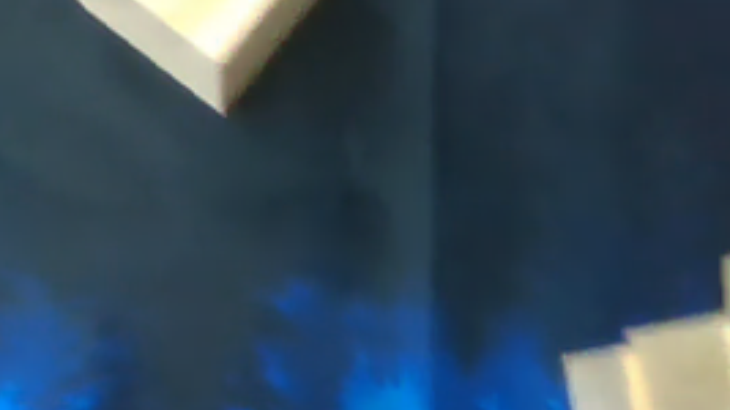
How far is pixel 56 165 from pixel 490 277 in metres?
0.143

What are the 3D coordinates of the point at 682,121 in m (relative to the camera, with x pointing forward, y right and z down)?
(0.413, 0.100, -0.026)

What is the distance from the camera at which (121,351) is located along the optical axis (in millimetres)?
382

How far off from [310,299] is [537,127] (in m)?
0.091

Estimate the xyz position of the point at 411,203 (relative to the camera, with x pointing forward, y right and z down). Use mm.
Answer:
(400, 15, 0)

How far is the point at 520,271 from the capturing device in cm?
40.0

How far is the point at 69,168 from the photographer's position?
15.33 inches

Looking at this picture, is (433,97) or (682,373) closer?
(682,373)

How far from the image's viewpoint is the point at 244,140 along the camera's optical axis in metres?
0.397

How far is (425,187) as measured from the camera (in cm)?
40.1

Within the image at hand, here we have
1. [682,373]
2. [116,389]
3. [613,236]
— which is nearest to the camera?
[682,373]

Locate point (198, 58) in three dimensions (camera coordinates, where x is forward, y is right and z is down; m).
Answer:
(0.354, -0.048, -0.042)

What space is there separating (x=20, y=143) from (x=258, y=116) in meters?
0.077

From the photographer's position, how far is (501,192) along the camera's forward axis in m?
0.403

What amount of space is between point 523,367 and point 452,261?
0.132 ft

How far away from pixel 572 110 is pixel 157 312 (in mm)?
148

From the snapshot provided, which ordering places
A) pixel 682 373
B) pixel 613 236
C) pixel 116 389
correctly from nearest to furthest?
pixel 682 373
pixel 116 389
pixel 613 236

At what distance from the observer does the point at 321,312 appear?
391 millimetres

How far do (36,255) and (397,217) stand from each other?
0.380 ft

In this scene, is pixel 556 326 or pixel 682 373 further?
pixel 556 326

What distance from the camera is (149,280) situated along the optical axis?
15.22 inches

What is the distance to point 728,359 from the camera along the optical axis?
0.920ft

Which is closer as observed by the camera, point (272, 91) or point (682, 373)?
point (682, 373)
